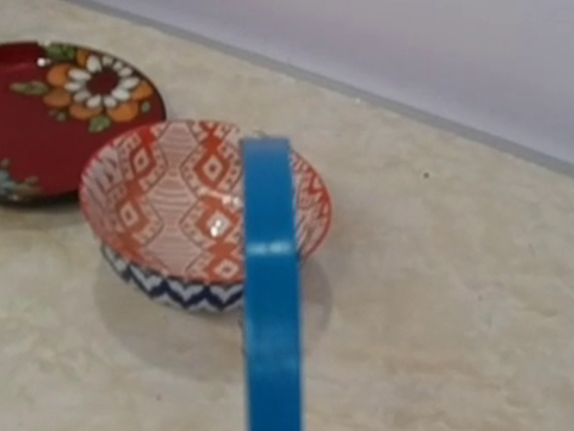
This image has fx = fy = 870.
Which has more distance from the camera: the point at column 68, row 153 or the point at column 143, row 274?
The point at column 68, row 153 is farther.

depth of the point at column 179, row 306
38 centimeters or so.

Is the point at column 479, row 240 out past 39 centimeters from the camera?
yes

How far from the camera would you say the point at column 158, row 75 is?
57 centimeters or so.

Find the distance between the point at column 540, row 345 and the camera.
I'd estimate 44 centimeters.

